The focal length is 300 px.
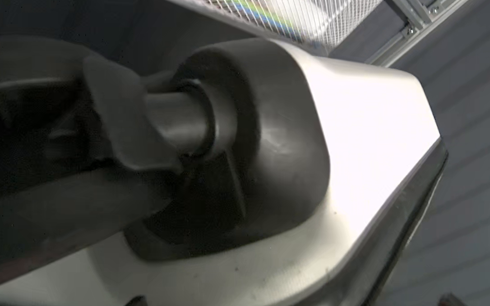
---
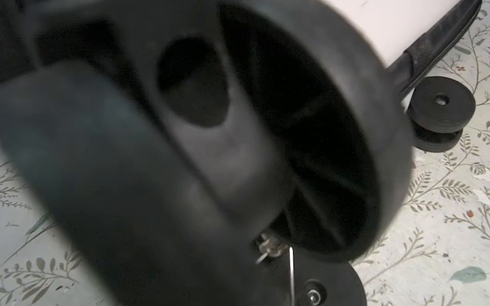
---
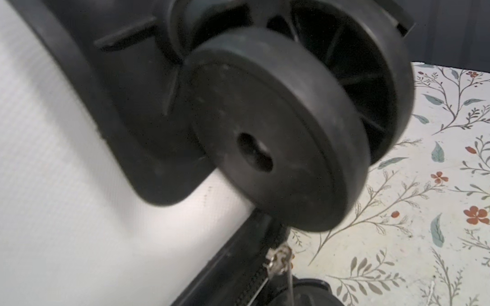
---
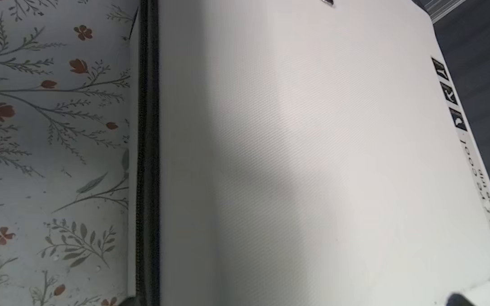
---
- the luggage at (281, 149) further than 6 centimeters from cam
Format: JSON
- {"answer": true}
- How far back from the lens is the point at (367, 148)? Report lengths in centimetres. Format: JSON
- {"answer_cm": 16.7}
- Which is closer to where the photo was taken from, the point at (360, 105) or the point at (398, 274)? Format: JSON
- {"answer": "point at (398, 274)"}
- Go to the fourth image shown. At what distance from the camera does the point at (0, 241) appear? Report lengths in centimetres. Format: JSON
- {"answer_cm": 26.3}
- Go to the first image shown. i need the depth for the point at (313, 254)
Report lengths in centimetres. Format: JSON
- {"answer_cm": 11.4}
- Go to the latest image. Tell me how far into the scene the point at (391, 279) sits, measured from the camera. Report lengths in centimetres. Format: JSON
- {"answer_cm": 14.3}
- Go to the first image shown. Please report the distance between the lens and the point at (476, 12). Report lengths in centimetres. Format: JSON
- {"answer_cm": 54.3}
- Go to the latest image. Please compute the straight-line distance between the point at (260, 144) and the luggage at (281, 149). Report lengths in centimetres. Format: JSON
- {"answer_cm": 1.0}
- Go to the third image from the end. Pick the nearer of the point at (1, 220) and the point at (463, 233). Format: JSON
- {"answer": "point at (463, 233)"}
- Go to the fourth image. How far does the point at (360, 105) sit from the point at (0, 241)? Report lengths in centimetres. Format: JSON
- {"answer_cm": 28.0}
